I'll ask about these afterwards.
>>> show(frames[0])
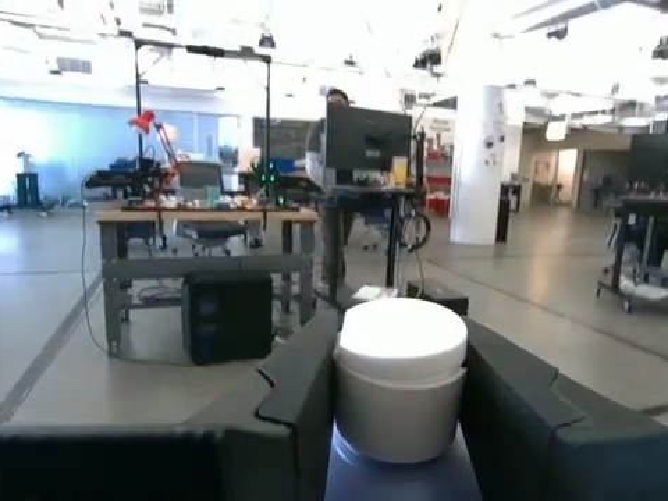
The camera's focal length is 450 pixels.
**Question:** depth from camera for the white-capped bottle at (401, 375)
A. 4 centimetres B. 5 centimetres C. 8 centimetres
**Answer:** C. 8 centimetres

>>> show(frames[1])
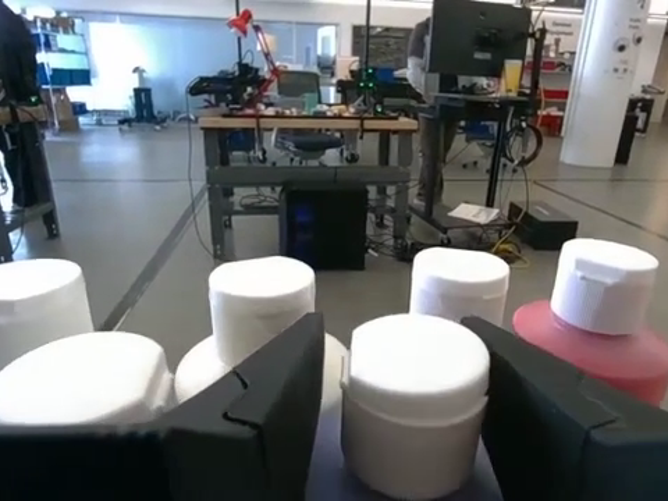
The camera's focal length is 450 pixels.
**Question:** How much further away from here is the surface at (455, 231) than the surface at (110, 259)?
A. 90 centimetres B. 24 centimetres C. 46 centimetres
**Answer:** C. 46 centimetres

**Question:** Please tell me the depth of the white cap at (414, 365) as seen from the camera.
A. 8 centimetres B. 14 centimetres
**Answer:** A. 8 centimetres

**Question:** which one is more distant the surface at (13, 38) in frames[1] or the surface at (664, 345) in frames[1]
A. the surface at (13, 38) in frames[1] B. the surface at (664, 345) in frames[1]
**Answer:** A. the surface at (13, 38) in frames[1]

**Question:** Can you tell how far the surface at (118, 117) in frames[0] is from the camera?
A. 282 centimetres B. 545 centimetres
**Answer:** B. 545 centimetres

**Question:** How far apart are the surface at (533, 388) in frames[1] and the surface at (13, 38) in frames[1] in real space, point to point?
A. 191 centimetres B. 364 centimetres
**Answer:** B. 364 centimetres

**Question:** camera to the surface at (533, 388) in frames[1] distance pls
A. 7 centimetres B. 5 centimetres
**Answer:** A. 7 centimetres

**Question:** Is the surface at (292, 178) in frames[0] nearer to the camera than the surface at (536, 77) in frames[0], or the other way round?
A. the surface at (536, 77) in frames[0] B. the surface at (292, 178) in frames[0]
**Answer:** B. the surface at (292, 178) in frames[0]

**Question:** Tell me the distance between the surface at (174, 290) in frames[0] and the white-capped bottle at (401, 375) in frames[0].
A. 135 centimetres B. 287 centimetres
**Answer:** B. 287 centimetres

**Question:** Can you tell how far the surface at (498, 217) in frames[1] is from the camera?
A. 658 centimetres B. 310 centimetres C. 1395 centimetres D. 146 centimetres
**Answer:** B. 310 centimetres

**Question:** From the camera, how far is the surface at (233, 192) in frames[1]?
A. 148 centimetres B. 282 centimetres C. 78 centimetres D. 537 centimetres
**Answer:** B. 282 centimetres

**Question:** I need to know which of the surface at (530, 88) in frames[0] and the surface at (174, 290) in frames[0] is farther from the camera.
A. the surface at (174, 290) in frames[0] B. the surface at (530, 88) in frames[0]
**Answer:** B. the surface at (530, 88) in frames[0]

